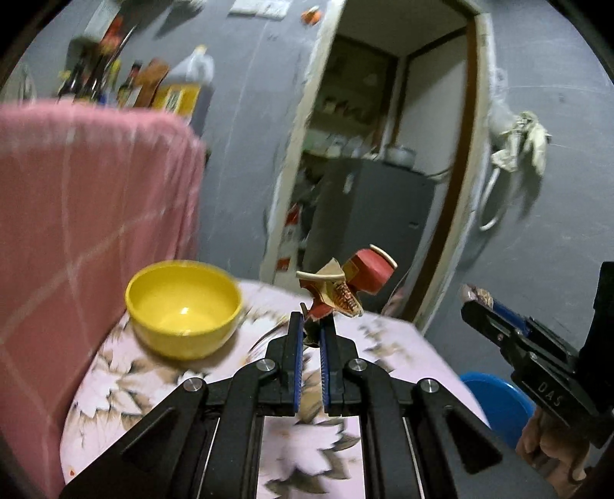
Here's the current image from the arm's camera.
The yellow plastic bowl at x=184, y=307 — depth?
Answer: In camera coordinates, the yellow plastic bowl at x=184, y=307 has a depth of 282 millimeters.
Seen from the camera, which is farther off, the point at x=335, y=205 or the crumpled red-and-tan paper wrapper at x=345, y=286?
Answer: Of the two, the point at x=335, y=205 and the crumpled red-and-tan paper wrapper at x=345, y=286, the farther is the point at x=335, y=205.
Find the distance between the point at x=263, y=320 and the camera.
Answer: Looking through the camera, the point at x=263, y=320 is about 297 millimeters away.
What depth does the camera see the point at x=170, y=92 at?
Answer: Relative to the camera, the point at x=170, y=92 sits at a depth of 344 millimeters.
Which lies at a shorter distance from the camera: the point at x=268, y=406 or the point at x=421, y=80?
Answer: Of the point at x=421, y=80 and the point at x=268, y=406, the one nearer the lens is the point at x=268, y=406.
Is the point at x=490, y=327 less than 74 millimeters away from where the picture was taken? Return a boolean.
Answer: false
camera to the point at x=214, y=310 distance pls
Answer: The point at x=214, y=310 appears at a camera distance of 291 millimeters.
